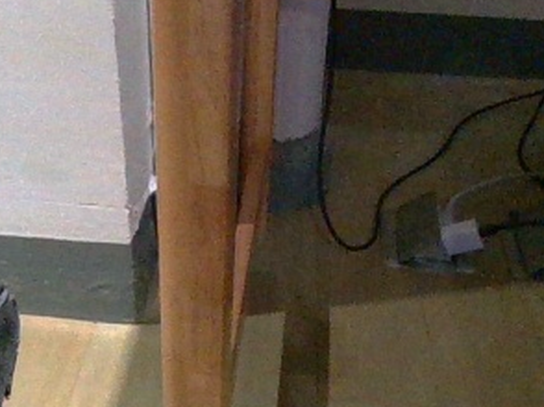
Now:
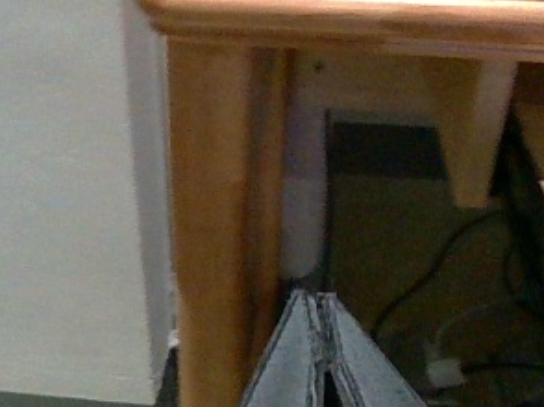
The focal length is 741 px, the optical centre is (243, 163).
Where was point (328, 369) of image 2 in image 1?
on the gripper
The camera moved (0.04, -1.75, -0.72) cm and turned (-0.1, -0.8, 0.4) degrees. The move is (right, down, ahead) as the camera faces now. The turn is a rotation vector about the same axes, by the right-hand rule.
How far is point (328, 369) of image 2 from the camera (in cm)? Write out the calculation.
Same point in image 1: it moves with the camera, so can't triangulate
Depth ≈ 8.3 cm
